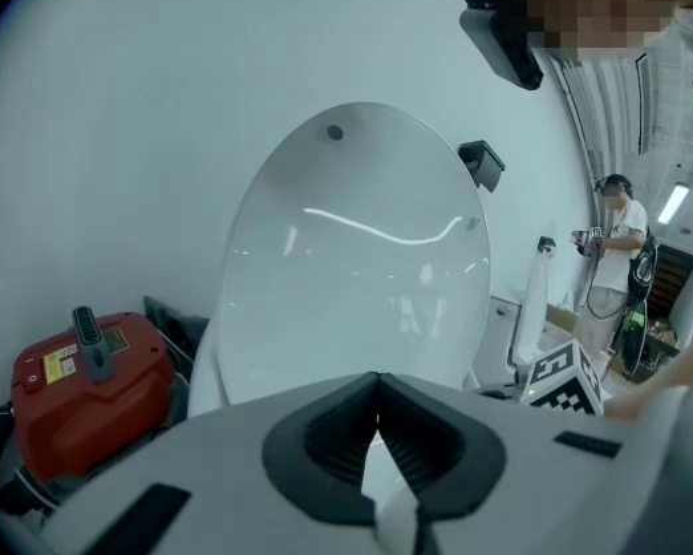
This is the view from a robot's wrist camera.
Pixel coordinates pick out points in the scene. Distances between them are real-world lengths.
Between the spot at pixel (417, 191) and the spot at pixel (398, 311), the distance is 15 centimeters.
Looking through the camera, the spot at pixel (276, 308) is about 16 centimeters away.
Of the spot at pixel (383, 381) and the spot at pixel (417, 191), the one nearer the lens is the spot at pixel (383, 381).
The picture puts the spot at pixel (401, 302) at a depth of 24 centimeters.
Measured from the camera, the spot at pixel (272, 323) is 16 centimeters away.
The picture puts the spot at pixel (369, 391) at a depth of 9 centimeters.
